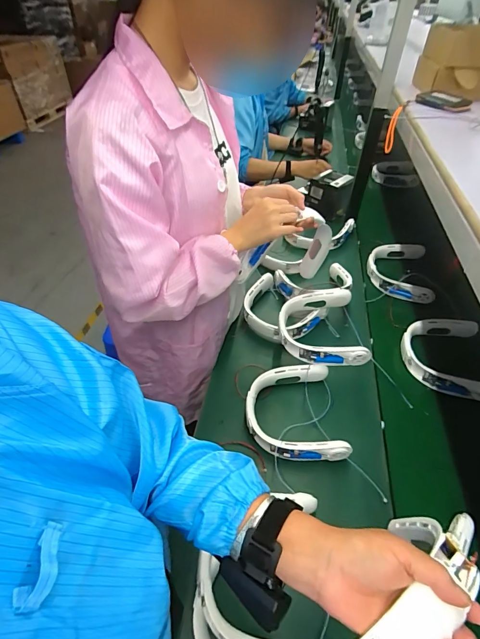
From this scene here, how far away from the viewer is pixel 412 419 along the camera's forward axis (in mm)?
804

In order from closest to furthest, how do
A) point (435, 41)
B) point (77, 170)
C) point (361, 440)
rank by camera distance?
point (77, 170)
point (361, 440)
point (435, 41)

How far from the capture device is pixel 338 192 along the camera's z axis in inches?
52.31

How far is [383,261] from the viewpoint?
49.34 inches

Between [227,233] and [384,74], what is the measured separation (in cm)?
75.5

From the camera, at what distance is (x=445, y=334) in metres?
0.956

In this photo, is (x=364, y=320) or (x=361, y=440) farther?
(x=364, y=320)

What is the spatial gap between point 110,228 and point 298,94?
221.9cm

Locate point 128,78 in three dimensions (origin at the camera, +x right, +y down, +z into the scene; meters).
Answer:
(-0.147, -0.318, 0.460)

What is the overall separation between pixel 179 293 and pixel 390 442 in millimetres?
571

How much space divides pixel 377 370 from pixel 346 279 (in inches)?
11.11

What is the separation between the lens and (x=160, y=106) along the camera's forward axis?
47.8 cm

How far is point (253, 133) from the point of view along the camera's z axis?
1457 mm

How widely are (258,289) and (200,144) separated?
53.3 centimetres

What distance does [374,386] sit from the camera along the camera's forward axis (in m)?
0.871

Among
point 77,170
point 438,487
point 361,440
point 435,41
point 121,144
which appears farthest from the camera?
point 435,41

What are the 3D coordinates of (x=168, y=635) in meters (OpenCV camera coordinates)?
(-0.069, 0.306, 0.337)

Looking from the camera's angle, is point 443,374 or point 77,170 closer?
point 77,170

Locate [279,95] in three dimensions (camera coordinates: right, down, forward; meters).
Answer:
(0.242, -1.364, 2.128)

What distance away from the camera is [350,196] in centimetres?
133.1

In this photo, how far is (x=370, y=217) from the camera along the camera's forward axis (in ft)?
5.974

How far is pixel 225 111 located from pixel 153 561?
2.303ft

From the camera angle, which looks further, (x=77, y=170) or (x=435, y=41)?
(x=435, y=41)
